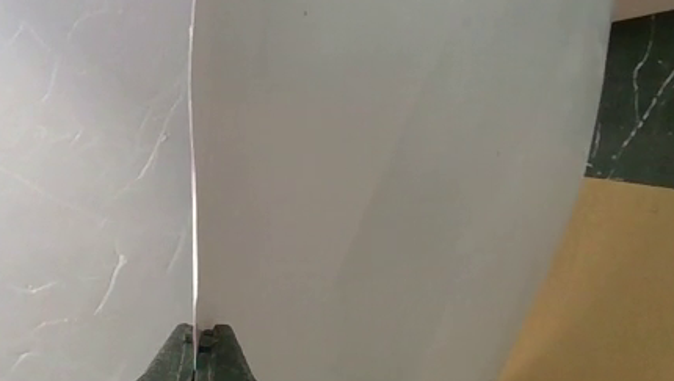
estimated depth of the spot at 535,378 (centimeters) = 45
range the spot at 127,88 to the spot at 630,380 (centimeters) = 45
shallower of the spot at 641,193 and the spot at 79,69 = spot at 641,193
shallower of the spot at 127,88 and the spot at 643,201 = spot at 643,201
depth difference (the spot at 107,173 farther than the spot at 630,380) (centimeters) = 18
the spot at 535,378 / the spot at 79,69 distance (centimeters) = 43
direct distance the spot at 107,173–the spot at 643,201 (centimeters) = 42
